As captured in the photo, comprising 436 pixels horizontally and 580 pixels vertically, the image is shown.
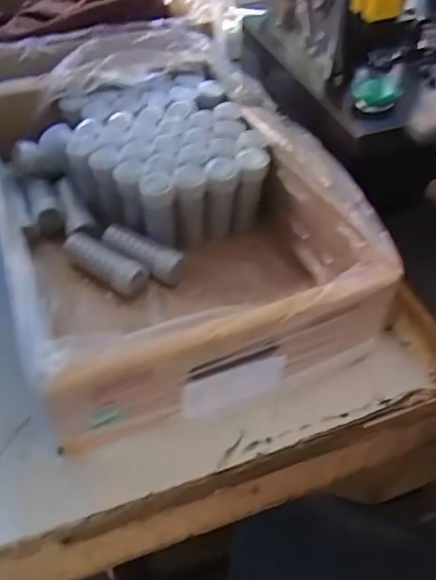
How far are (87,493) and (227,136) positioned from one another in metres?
0.34

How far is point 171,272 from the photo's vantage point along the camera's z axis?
0.49m

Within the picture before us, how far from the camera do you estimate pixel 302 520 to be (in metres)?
0.52

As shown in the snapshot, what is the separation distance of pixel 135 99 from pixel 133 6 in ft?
0.39

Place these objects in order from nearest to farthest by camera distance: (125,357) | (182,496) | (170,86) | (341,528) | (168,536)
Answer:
(125,357) < (182,496) < (168,536) < (341,528) < (170,86)

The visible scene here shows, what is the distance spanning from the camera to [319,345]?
0.40 metres

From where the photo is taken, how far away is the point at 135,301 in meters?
0.48

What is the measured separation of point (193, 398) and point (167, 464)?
5.4cm

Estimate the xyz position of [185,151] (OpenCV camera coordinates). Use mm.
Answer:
(-30, -127, 497)

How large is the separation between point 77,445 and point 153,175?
236 mm

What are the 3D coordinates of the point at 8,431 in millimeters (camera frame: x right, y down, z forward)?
(-160, 108, 403)

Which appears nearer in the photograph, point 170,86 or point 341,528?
point 341,528

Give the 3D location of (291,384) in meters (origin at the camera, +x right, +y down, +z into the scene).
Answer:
(0.056, 0.073, 0.420)

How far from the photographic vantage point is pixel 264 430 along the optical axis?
0.42 metres

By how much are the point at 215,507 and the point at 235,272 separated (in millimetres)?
204

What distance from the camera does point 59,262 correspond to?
1.627ft

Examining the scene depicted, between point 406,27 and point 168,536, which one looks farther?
point 406,27

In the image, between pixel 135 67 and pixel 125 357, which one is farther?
pixel 135 67

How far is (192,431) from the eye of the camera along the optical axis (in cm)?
40.0

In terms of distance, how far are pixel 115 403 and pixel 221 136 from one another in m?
0.28

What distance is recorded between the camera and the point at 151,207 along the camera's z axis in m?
0.48

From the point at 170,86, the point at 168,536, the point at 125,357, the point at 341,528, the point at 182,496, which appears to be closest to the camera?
the point at 125,357

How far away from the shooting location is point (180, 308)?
0.48 meters
